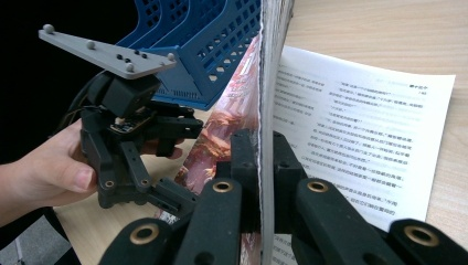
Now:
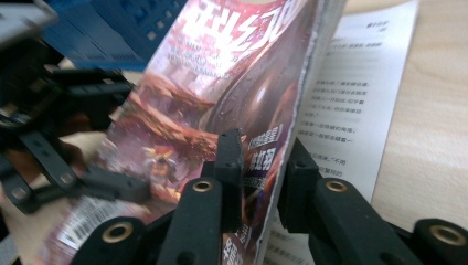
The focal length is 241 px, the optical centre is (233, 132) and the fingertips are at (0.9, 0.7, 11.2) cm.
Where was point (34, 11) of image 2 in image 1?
[165, 59]
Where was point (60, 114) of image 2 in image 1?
[147, 133]
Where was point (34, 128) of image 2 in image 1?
[131, 140]
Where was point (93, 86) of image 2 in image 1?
[172, 118]
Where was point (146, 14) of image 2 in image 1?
[212, 62]
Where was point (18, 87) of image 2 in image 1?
[134, 108]
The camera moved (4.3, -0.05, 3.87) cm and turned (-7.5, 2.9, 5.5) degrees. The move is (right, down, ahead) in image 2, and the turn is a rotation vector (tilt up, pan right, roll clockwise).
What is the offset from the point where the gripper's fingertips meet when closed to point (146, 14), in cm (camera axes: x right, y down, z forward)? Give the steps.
Same point in image 1: (212, 62)
Lens distortion: small
Corrected for the turn = (212, 62) rotated by (7.5, -2.9, -5.5) degrees = (190, 29)
Disparity in x = 190 − 146 = 44 px
Pixels from centre = 190 − 233 = -43 px
Depth = (focal length × move right − pixels from centre × move ahead) / disparity = (241 × 4.3 − (-43) × 3.87) / 44 = (1036.3 − (-166.41)) / 44 = 1202.71 / 44 = 27.3 cm
Right of the camera ≈ -10.0 cm
Down from the camera ≈ -13.4 cm
From the fingertips = (right, down, depth) − fingertips = (-10.0, -13.4, 27.3) − (0.9, 0.7, 11.2) = (-10.9, -14.1, 16.1) cm
Is that point where the fingertips would close? no
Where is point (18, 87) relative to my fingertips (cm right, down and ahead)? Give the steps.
Same point in image 1: (134, 108)
Lens distortion: small
Corrected for the turn = (134, 108) rotated by (7.5, -2.9, -5.5) degrees = (114, 85)
Disparity in x = 114 − 18 = 96 px
Pixels from centre = 114 − 233 = -119 px
Depth = (focal length × move right − pixels from centre × move ahead) / disparity = (241 × 4.3 − (-119) × 3.87) / 96 = (1036.3 − (-460.53)) / 96 = 1496.83 / 96 = 15.6 cm
Right of the camera ≈ -14.1 cm
Down from the camera ≈ -2.9 cm
From the fingertips = (right, down, depth) − fingertips = (-14.1, -2.9, 15.6) − (0.9, 0.7, 11.2) = (-15.0, -3.6, 4.4) cm
Is that point where the fingertips would close? no
